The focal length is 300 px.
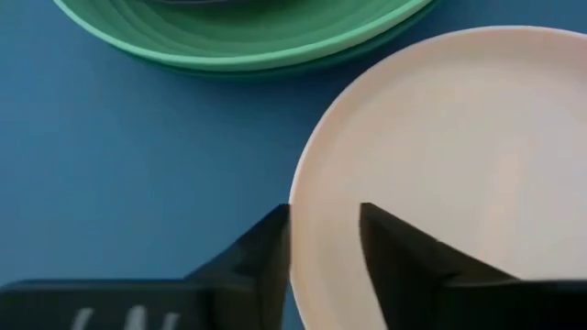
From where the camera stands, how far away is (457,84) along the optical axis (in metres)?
0.149

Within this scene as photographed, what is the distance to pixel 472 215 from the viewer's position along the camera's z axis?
141 mm

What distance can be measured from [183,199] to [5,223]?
0.113 meters

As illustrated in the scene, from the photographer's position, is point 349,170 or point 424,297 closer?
point 424,297

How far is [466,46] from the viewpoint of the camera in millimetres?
141

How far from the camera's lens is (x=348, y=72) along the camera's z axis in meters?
0.164

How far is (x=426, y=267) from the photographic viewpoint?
0.062m

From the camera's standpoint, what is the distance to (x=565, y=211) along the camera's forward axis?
5.39 inches

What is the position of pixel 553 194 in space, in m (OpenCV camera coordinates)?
(0.122, 0.013, 0.139)

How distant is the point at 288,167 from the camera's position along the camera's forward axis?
15.9 cm

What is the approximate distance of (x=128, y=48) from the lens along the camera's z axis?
0.400 ft

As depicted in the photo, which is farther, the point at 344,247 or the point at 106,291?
the point at 344,247

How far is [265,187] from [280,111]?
0.142 feet

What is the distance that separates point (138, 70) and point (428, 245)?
0.191 m

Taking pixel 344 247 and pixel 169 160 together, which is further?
pixel 169 160

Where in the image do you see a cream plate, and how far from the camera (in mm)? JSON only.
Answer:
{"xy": [459, 156], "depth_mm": 147}

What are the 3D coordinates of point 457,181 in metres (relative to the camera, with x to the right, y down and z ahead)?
(0.079, 0.006, 0.145)

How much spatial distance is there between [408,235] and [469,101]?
10.6 centimetres
